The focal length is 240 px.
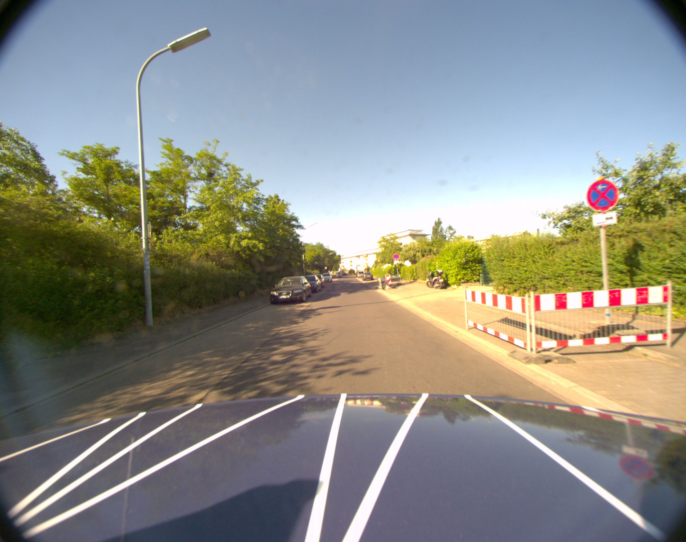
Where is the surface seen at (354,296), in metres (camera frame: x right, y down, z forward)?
(0.65, 1.44, 15.63)

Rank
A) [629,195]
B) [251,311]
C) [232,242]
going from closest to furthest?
[629,195] → [251,311] → [232,242]

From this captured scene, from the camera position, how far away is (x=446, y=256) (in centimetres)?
1560

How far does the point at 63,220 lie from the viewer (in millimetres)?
6156

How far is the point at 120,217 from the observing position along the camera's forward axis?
51.5ft

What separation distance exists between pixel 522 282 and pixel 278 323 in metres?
9.16

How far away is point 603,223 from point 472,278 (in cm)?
1108

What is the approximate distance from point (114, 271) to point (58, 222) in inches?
64.0

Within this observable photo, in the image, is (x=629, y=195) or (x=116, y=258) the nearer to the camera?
(x=629, y=195)

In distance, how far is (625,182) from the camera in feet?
24.6

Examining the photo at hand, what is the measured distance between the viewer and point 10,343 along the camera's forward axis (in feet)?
15.0

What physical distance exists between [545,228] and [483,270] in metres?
6.95

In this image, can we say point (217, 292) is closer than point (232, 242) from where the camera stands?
Yes

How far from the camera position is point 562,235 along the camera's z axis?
8.97 metres

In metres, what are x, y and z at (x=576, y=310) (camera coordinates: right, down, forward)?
(3.80, 0.61, 3.95)

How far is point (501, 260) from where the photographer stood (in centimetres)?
1022

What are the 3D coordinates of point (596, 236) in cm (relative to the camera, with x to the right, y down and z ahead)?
(660, -96, 630)

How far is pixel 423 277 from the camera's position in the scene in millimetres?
21528

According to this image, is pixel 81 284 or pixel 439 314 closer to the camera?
pixel 81 284

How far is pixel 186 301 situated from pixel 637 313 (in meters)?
13.2

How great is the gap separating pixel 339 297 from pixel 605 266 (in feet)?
40.4

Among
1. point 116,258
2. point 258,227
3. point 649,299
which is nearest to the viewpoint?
point 649,299

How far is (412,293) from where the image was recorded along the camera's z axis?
47.9ft
